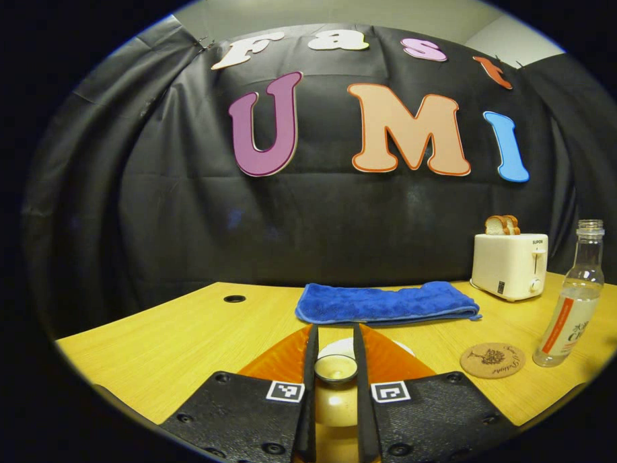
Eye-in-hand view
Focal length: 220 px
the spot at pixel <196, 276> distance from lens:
597 millimeters
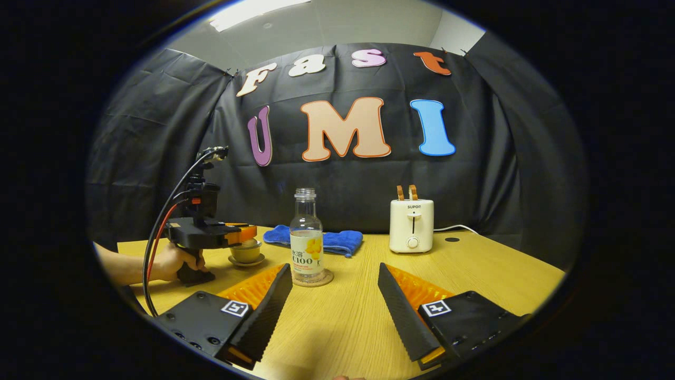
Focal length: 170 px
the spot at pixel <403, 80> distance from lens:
675 millimeters
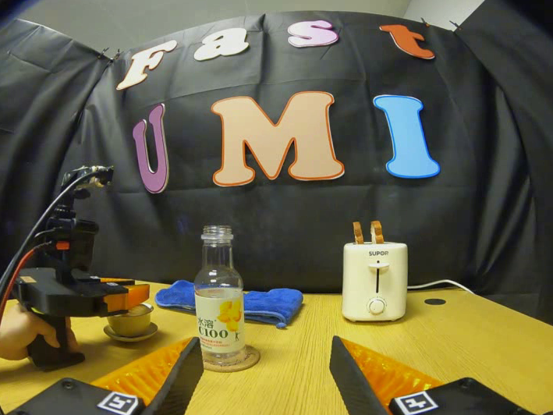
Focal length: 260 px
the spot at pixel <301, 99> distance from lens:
797 millimeters
